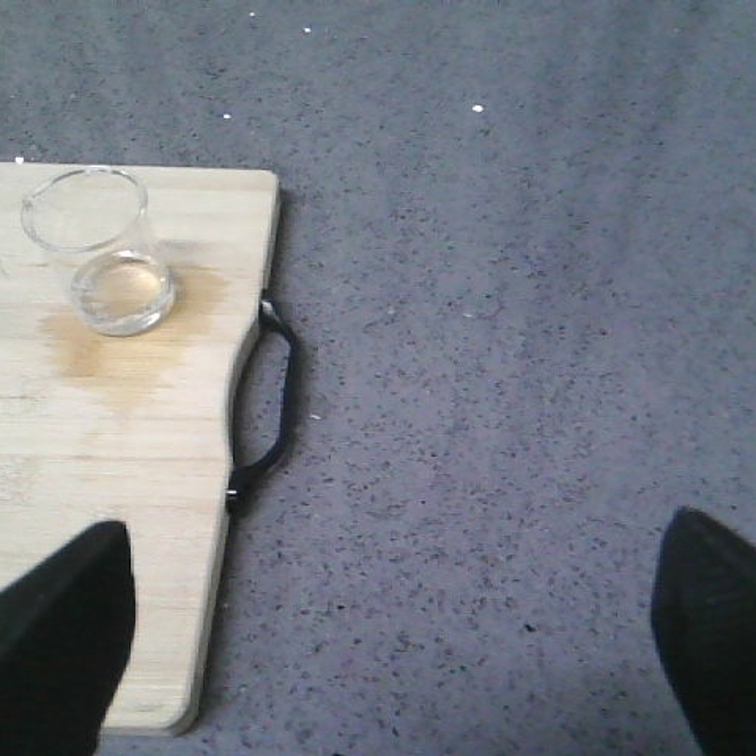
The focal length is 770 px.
Which vertical edge of the picture, left or right, is nearest to the black loop handle seen at (244, 476)?
Left
Which side of the photo is the board seen at (44, 426) on, right or left?
Left
